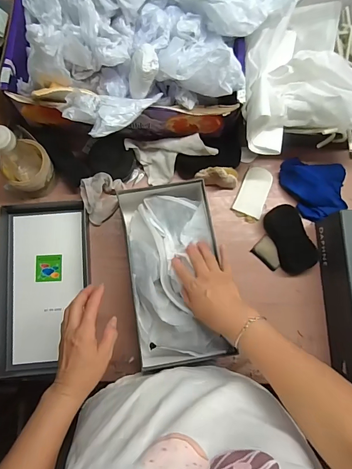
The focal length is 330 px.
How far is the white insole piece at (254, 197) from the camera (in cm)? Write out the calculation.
Opposite edges: (265, 168), (244, 217)
Physical size ≈ 10.6 cm
Size in pixels = sqrt((265 - 244)^2 + (217 - 168)^2) = 53 px
Depth = focal length * physical size / size in pixels = 330 * 10.6 / 53 = 66.0 cm
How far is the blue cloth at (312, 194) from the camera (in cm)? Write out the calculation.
Opposite edges: (278, 179), (344, 179)
Physical size ≈ 13.1 cm
Size in pixels = 344 - 278 = 66 px
Depth = focal length * physical size / size in pixels = 330 * 13.1 / 66 = 65.5 cm
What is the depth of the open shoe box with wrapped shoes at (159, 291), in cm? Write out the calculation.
Opposite edges: (161, 185), (189, 365)
Physical size ≈ 31.6 cm
Size in pixels = sqrt((189 - 161)^2 + (365 - 185)^2) = 182 px
Depth = focal length * physical size / size in pixels = 330 * 31.6 / 182 = 57.3 cm
